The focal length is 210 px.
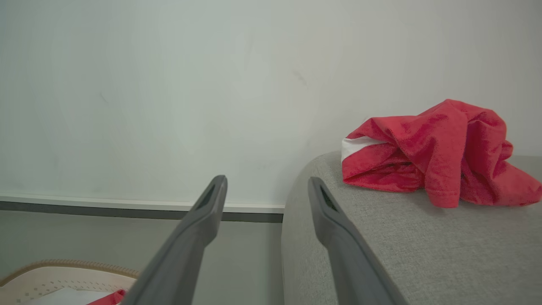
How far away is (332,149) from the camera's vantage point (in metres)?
0.516

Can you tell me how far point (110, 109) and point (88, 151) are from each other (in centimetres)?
14.9

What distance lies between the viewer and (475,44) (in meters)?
0.381

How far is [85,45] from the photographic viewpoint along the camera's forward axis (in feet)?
1.267

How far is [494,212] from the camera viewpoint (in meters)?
0.207

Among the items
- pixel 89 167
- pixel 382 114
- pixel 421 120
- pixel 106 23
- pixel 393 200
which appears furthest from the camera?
pixel 89 167

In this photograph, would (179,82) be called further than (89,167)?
No

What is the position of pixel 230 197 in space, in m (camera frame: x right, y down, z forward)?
(-0.112, 0.083, 0.603)

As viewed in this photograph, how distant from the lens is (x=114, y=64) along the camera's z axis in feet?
1.333

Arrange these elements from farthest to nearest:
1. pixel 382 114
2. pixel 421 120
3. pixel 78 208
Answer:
1. pixel 78 208
2. pixel 382 114
3. pixel 421 120

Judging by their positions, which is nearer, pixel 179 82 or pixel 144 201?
pixel 179 82

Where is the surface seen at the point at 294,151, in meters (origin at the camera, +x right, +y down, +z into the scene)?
(0.066, -0.043, 0.521)

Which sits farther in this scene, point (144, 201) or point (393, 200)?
point (144, 201)

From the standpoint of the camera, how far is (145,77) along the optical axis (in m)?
0.422

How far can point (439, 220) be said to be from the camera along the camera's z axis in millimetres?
207

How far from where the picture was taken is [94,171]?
0.550m

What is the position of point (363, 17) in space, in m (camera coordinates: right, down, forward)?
(0.174, -0.278, 0.365)

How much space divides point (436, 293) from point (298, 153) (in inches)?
15.65

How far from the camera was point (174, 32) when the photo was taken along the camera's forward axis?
379mm

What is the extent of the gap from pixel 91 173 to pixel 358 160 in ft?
2.188

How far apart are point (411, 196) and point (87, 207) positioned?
0.827m

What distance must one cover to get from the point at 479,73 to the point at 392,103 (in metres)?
0.190

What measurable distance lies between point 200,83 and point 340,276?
1.487 ft
